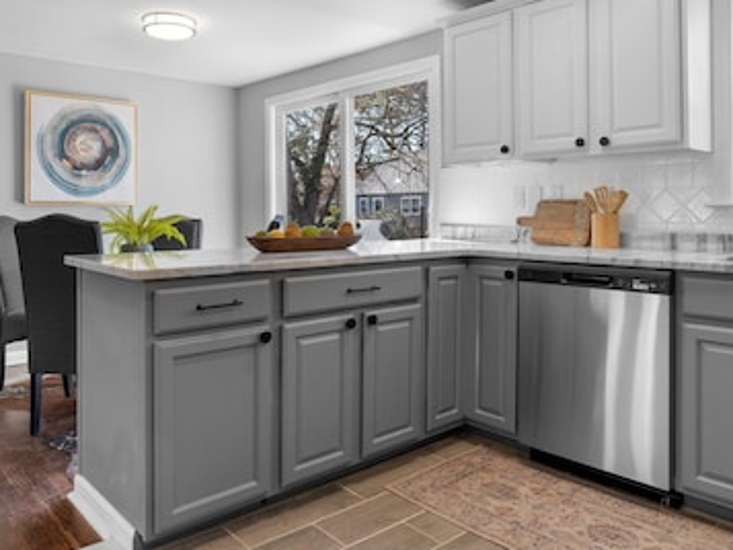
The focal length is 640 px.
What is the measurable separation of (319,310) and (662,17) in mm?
1911

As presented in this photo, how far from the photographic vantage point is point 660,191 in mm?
3091

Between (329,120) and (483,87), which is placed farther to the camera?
(329,120)

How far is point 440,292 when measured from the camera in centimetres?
290

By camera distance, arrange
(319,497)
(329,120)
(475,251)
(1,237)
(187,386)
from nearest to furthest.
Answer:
(187,386) < (319,497) < (475,251) < (1,237) < (329,120)

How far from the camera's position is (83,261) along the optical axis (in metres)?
2.21

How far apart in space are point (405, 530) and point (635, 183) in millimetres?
2008

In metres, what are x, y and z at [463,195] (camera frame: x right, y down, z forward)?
(0.60, -0.50, 4.00)

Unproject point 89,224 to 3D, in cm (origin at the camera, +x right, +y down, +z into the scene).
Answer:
(-132, -24, 298)

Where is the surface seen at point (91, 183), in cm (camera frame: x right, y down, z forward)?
(-215, -72, 489)

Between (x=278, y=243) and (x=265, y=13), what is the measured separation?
183 centimetres

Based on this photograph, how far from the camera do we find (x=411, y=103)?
4.41m

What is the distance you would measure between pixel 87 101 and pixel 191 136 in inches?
38.5

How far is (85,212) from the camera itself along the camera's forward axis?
496 cm

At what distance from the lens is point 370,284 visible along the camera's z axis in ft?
8.44

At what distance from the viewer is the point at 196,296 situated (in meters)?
2.02

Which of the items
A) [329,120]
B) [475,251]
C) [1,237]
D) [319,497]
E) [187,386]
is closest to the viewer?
[187,386]

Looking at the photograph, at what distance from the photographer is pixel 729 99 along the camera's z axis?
2.82 metres

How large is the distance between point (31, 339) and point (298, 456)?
1.57 meters

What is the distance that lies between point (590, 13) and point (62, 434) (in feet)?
10.6

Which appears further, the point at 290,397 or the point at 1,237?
the point at 1,237

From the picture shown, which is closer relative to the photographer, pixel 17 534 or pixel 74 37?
pixel 17 534

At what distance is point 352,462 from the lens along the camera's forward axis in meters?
2.58
